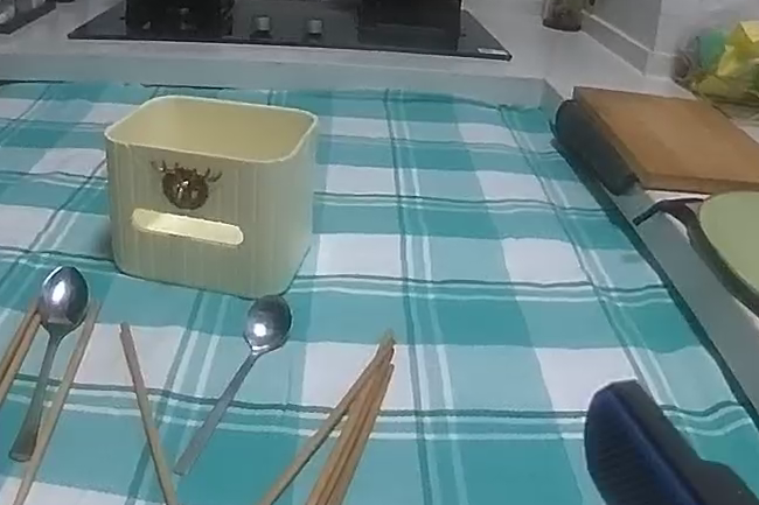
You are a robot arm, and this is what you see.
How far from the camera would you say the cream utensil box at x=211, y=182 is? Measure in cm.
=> Approx. 55.6cm.
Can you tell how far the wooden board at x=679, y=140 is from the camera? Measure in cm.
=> Approx. 74.8cm.
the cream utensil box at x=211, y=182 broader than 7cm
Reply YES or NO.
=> YES.
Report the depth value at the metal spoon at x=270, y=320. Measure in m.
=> Approx. 0.527m.
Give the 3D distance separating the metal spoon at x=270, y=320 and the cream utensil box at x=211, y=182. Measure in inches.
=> Approx. 4.5in.
